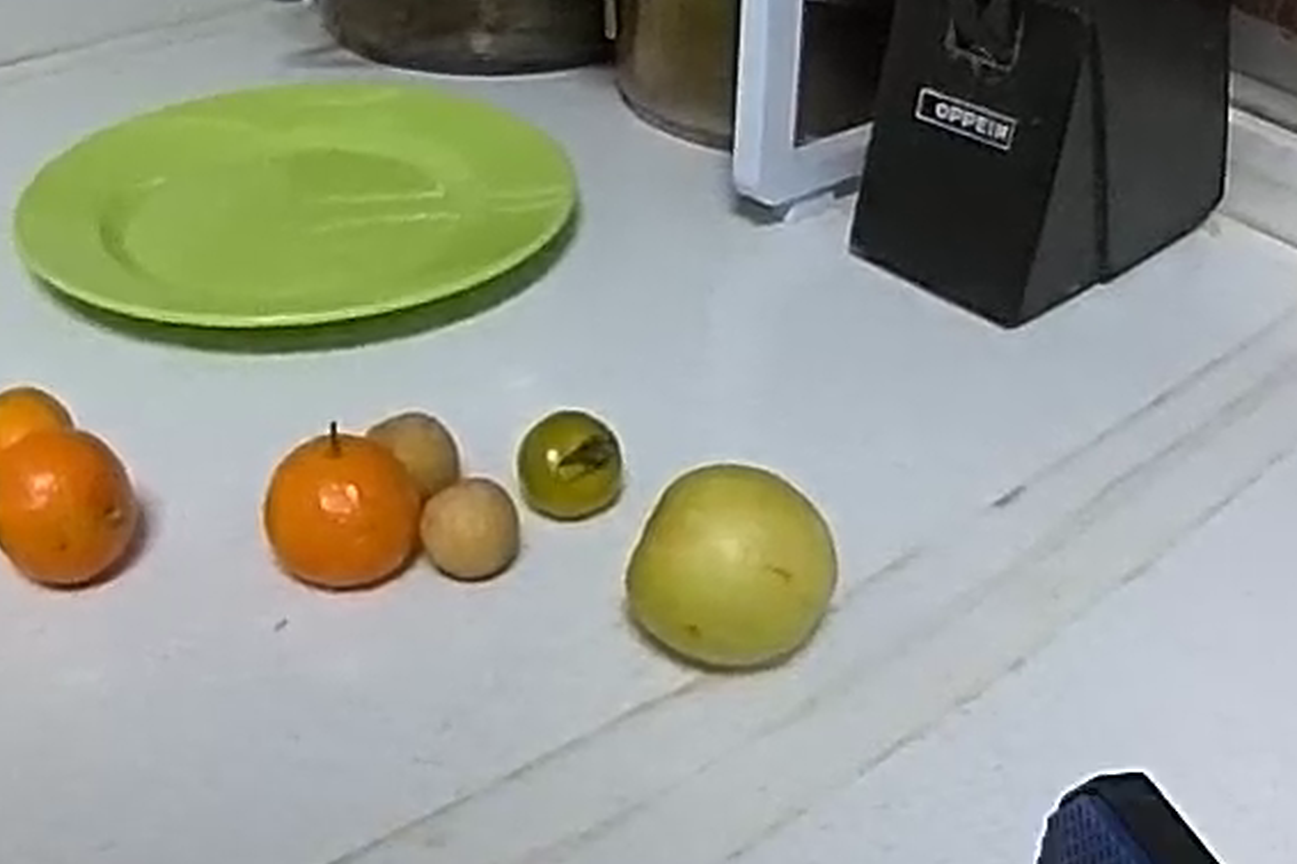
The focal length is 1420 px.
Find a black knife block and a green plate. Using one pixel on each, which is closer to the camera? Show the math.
Black knife block: pixel (1030, 175), depth ≈ 46.3 cm
Green plate: pixel (266, 205), depth ≈ 57.8 cm
Compare the depths: 46.3 < 57.8
Answer: black knife block
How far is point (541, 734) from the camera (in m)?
0.329
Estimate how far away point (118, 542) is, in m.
0.370
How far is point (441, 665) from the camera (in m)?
0.350
